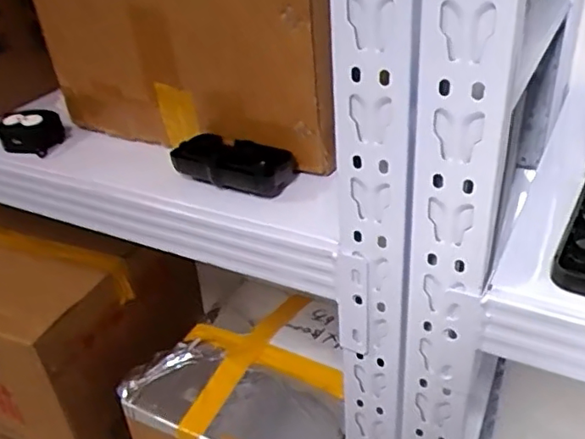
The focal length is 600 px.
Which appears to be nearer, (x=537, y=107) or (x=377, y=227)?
(x=377, y=227)

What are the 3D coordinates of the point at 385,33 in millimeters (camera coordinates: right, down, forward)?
(53, -107, 341)

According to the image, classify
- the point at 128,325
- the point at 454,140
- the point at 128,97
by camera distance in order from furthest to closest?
the point at 128,325, the point at 128,97, the point at 454,140

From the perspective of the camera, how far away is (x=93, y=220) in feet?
1.824

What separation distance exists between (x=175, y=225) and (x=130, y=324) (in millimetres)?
536

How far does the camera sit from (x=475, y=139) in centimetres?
34.2

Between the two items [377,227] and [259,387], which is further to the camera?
[259,387]

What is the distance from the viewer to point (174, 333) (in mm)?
1020

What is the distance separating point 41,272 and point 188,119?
0.551m

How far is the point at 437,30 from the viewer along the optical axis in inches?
12.68

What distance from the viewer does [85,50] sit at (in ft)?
2.186

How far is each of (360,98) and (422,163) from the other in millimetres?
55

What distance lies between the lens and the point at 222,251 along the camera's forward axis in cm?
50.3

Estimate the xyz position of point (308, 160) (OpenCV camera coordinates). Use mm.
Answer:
(14, -52, 529)

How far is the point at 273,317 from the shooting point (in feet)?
3.384

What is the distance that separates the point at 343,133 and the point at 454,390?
0.698 feet

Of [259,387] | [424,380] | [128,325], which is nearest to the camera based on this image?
[424,380]

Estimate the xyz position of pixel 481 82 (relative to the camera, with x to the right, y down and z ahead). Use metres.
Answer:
(0.103, -0.075, 0.325)

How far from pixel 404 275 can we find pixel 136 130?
338 mm

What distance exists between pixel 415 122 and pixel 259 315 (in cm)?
74.8

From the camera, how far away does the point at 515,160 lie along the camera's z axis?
74.6cm

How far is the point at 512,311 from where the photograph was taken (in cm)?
38.7

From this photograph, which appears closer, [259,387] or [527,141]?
[527,141]
